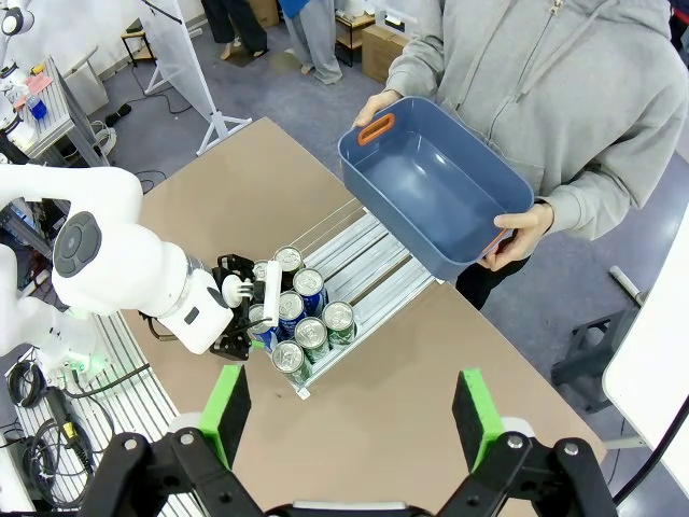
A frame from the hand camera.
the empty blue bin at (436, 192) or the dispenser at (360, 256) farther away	The dispenser.
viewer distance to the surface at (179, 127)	221.8 centimeters.
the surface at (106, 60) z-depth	245.9 centimeters.
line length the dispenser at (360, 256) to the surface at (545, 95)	48.4 centimeters.
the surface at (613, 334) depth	120.5 centimeters.
